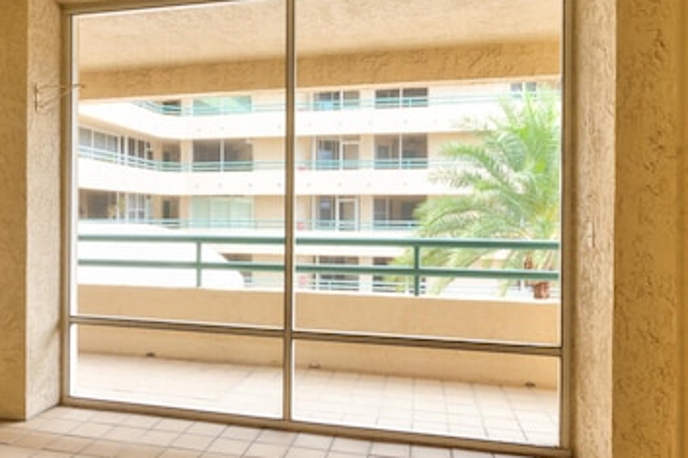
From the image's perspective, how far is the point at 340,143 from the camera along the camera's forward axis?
643cm

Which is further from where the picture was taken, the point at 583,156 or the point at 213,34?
the point at 213,34

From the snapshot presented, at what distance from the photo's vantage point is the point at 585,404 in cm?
301

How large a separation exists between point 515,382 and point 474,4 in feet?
9.11

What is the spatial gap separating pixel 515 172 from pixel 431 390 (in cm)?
199

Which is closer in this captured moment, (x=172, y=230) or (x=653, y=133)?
(x=653, y=133)

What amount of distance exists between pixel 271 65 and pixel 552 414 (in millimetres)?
3571

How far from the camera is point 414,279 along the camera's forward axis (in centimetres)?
489

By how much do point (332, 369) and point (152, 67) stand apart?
328 centimetres

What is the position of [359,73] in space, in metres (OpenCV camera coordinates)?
(0.11, -1.41, 5.04)

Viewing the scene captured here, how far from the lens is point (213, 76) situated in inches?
203

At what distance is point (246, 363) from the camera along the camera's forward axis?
484 centimetres

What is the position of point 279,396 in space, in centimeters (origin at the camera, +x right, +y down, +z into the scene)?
(-48, 119, 406)

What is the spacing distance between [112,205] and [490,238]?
383 cm

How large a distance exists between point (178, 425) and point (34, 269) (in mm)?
1302

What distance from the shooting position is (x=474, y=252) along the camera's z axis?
5.01m

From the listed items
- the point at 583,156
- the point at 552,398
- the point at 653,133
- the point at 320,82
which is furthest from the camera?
the point at 320,82

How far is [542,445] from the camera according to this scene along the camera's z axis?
10.7 ft

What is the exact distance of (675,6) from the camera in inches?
94.1

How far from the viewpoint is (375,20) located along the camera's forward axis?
4.12 meters

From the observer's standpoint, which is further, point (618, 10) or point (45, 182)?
point (45, 182)

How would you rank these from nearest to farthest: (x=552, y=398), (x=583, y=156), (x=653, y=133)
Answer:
1. (x=653, y=133)
2. (x=583, y=156)
3. (x=552, y=398)

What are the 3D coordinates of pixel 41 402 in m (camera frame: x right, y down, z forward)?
(-1.92, 1.10, 3.38)
